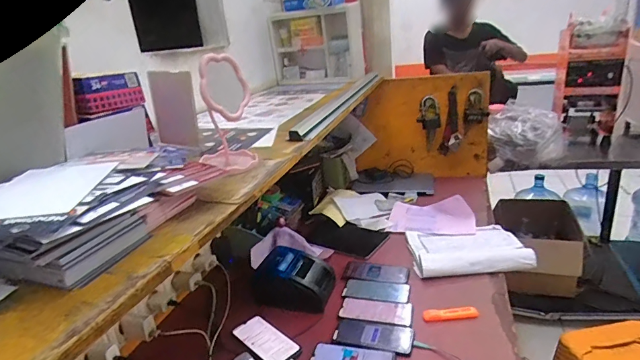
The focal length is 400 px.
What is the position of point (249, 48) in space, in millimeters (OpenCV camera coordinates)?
(-280, -518, 1576)

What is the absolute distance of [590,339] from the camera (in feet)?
3.961

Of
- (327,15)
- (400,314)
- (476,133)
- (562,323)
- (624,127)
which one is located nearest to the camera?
(400,314)

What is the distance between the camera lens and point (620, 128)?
2253mm

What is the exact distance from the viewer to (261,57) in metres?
1.625

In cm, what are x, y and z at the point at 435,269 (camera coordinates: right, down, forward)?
(30.5, 23.6, 105.0)

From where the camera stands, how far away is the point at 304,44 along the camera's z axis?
64.27 inches

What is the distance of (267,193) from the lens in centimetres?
140.6

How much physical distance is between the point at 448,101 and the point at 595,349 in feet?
3.243

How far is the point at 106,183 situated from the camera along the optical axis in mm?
430

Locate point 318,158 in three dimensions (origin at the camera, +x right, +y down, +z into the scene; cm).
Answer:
(-0.4, -8.3, 155.9)

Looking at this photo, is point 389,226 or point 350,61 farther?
point 350,61

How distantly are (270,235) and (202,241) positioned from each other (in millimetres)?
787

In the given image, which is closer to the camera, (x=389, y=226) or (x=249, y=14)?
(x=389, y=226)

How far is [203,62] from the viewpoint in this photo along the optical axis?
23.36 inches

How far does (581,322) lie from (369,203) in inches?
51.14

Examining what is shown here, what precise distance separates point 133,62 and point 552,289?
82.94 inches

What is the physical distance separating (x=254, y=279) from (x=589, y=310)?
1.789 metres

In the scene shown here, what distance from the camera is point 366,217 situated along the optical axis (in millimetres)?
1426

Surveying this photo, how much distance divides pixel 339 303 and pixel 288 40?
113.8cm

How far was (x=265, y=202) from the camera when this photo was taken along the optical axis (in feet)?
4.444

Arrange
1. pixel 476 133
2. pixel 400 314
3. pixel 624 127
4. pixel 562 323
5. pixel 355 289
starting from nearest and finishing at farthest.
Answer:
pixel 400 314, pixel 355 289, pixel 476 133, pixel 562 323, pixel 624 127

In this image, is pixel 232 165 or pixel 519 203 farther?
pixel 519 203
